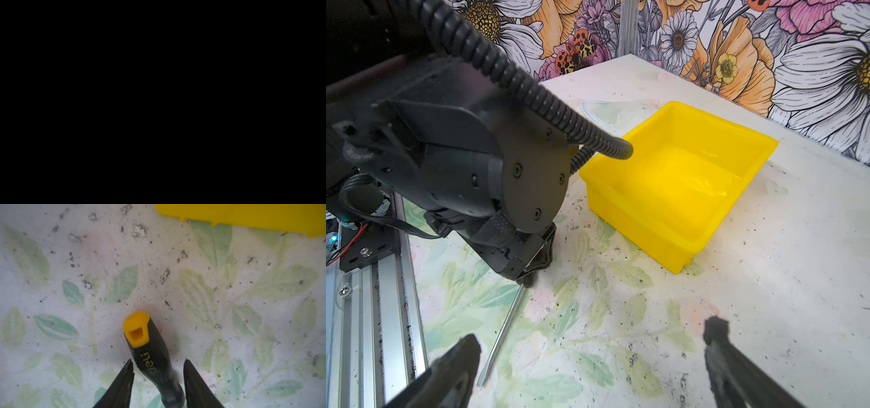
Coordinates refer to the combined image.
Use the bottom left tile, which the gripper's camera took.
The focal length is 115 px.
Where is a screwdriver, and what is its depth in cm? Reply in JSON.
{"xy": [149, 354], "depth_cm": 7.9}
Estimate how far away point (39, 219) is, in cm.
8.1
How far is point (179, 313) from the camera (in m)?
0.101
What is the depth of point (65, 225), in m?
0.082
